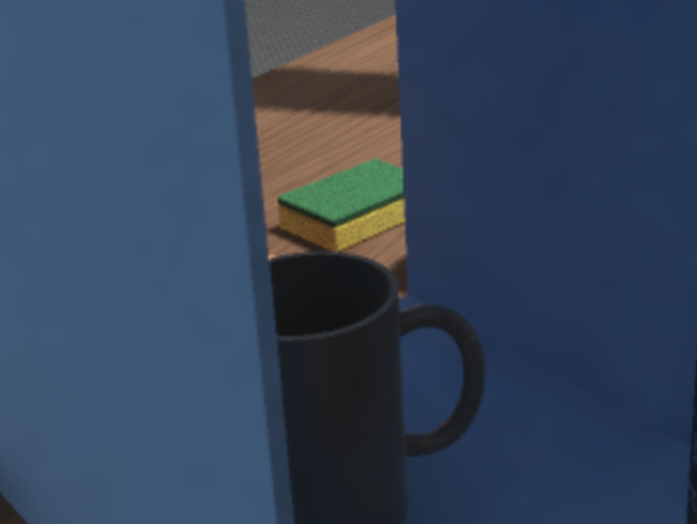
Compute the depth of the spot at pixel (228, 372) in camera coordinates. No need to be exact. Don't use digits.
Answer: three hundred thirty-seven millimetres
Is the mug at pixel (355, 399) at a shallower depth than the sponge at pixel (346, 205)? Return a boolean.
Answer: true
Is the spot at pixel (531, 369) located more distant from the camera compared to the spot at pixel (230, 200)? Return a boolean.
Answer: true
The spot at pixel (489, 107) or the spot at pixel (304, 372), which one's closer?
Answer: the spot at pixel (304, 372)
